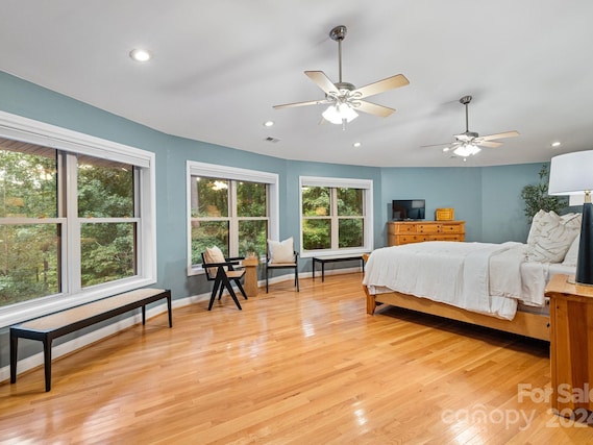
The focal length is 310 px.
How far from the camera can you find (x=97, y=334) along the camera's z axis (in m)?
3.13

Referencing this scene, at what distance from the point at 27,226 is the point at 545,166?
358 inches

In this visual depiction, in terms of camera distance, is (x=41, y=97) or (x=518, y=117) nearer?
(x=41, y=97)

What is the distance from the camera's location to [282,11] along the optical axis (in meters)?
1.96

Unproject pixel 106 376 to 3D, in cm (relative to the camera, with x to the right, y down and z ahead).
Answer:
(-148, 120, 242)

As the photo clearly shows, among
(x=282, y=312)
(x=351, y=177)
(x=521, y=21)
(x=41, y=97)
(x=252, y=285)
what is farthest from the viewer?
(x=351, y=177)

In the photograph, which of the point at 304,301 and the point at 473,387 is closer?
the point at 473,387

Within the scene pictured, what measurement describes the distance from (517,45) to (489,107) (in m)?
1.49

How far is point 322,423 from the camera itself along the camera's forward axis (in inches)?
72.1

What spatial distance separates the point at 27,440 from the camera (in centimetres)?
172

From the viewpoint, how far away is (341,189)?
22.9 ft

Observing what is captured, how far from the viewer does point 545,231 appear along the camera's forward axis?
9.35 feet

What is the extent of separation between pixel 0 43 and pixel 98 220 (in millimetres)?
1764

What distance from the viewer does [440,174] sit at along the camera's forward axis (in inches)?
296

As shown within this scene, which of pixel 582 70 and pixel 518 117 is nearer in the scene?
pixel 582 70

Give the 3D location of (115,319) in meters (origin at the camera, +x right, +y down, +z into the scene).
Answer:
(-1.96, 1.05, 3.35)

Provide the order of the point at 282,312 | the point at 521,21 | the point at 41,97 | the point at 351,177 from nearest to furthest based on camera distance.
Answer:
1. the point at 521,21
2. the point at 41,97
3. the point at 282,312
4. the point at 351,177

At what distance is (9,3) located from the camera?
68.8 inches

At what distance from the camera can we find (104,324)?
10.6 ft

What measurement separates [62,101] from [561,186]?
398cm

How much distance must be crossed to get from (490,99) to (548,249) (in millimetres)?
1844

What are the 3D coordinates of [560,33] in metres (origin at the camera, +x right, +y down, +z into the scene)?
(2.00, -1.43, 2.40)

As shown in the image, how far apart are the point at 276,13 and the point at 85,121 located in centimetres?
229
